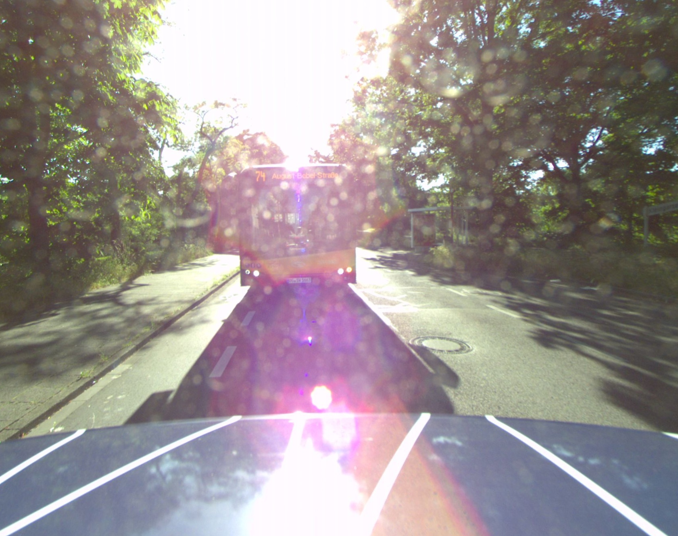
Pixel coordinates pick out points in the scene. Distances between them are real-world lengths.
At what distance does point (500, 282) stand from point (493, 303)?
9.05ft

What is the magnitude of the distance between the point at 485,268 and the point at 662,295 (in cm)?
476

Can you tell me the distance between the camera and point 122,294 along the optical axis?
853cm

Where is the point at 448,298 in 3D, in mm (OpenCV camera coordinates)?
(2479, 653, 8969)

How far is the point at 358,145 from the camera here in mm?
26056

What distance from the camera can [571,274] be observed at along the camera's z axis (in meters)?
10.9

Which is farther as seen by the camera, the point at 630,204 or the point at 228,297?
the point at 630,204

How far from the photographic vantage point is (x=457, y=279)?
466 inches

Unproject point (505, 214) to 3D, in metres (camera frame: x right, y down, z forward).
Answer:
(12.94, -4.34, 30.32)

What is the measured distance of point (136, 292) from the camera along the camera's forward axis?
8.80 meters

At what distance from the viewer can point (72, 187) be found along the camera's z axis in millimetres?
10716

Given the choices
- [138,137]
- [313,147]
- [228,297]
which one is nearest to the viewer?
[138,137]

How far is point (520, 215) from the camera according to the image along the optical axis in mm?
31908

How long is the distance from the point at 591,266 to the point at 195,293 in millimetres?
11068

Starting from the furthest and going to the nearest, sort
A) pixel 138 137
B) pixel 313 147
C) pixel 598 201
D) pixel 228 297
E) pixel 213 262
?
pixel 313 147
pixel 598 201
pixel 213 262
pixel 228 297
pixel 138 137

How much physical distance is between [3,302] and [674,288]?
12.7 metres

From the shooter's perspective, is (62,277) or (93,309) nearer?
(93,309)

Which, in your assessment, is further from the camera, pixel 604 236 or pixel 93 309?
pixel 604 236

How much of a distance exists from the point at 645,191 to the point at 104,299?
27762 mm

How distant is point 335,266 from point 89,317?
15.9 feet

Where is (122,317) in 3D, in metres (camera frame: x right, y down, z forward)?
(-3.99, 0.90, 6.47)

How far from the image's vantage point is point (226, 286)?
10352mm

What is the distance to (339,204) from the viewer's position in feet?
26.8
